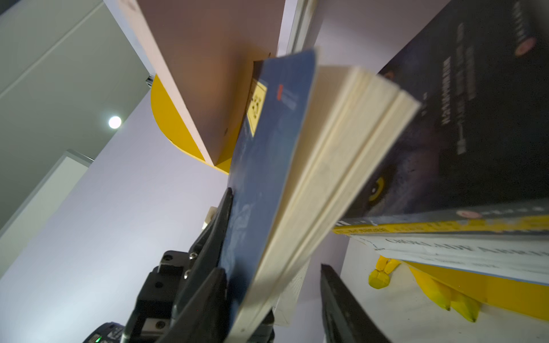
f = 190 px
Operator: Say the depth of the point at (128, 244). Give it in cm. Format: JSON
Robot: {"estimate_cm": 62.4}
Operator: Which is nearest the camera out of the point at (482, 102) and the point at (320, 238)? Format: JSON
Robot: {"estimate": "point at (320, 238)"}
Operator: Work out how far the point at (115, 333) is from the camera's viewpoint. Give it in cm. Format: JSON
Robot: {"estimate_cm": 16.5}
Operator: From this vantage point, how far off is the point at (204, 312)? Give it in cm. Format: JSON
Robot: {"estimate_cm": 7.3}
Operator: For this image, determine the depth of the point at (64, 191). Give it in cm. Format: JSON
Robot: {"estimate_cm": 80.3}
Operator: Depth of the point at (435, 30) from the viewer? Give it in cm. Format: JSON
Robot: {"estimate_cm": 14.2}
